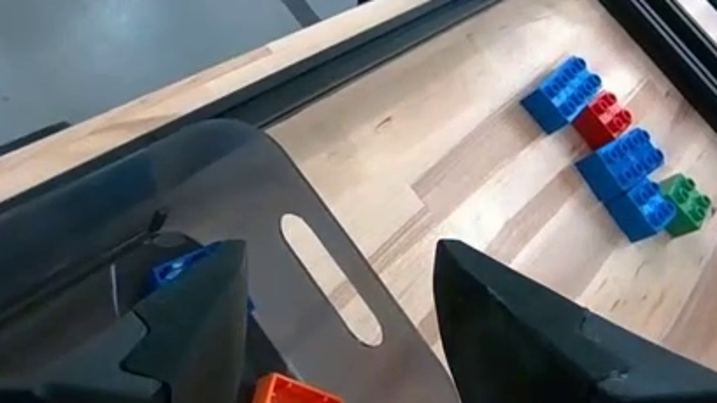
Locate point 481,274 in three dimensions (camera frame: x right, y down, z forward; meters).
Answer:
(0.019, 0.011, 0.092)

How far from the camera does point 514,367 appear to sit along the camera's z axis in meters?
0.080

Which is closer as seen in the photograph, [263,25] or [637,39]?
[637,39]

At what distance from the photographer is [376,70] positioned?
35.1cm

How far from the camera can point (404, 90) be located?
0.357 m

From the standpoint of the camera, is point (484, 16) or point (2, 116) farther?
point (2, 116)

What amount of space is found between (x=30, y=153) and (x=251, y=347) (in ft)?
0.389

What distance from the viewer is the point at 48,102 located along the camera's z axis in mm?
1104

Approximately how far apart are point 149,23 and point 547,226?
120.2cm

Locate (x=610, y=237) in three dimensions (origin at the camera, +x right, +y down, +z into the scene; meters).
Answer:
(0.165, 0.023, 0.397)

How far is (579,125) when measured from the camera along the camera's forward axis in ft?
1.393

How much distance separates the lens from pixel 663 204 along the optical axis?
40.4 centimetres

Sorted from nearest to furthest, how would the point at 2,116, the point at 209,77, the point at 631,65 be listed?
the point at 209,77 < the point at 631,65 < the point at 2,116

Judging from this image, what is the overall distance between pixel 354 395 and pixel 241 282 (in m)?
0.177

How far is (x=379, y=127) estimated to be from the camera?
33.4 centimetres

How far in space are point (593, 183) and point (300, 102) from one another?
0.719ft

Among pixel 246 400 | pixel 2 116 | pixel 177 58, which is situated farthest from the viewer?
pixel 177 58

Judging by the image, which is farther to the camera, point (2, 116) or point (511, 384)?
point (2, 116)

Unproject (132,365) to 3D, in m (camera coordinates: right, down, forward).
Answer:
(-0.024, 0.018, 0.059)

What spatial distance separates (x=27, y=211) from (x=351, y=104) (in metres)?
0.195

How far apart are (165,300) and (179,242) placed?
0.175 m

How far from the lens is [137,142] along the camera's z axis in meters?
0.238

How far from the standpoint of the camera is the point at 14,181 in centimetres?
20.1
